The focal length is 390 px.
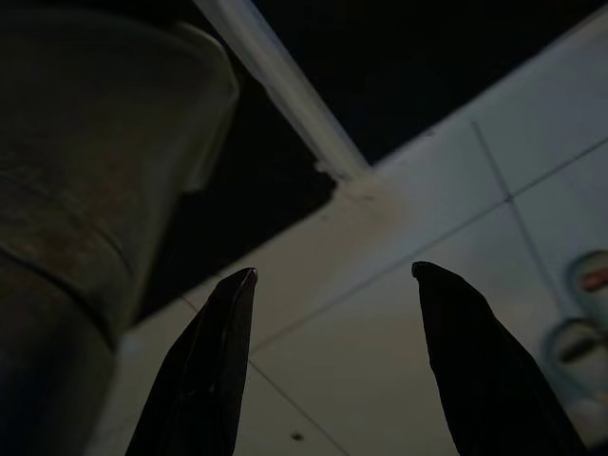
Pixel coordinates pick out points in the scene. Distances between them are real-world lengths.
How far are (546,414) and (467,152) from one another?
0.603 m

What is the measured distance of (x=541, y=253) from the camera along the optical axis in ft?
2.306

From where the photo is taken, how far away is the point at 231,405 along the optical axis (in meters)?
0.081

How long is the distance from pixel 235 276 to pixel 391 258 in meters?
0.586

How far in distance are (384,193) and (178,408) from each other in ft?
1.905

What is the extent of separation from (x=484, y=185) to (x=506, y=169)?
0.144ft

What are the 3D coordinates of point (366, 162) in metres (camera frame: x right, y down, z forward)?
(0.095, -0.093, 0.592)

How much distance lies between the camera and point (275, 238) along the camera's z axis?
0.636m

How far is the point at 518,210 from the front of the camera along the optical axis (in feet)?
2.145

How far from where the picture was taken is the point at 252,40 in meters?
0.486

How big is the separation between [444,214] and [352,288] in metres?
0.200

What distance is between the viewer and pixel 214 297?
9.2cm

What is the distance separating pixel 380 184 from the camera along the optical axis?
0.618 m

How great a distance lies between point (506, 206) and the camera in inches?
25.55

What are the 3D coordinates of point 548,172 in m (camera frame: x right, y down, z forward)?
(0.405, -0.085, 0.636)

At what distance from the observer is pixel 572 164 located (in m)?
0.635

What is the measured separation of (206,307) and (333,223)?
548 millimetres

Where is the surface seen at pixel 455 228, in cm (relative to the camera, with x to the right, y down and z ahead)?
(25.7, 0.8, 65.3)
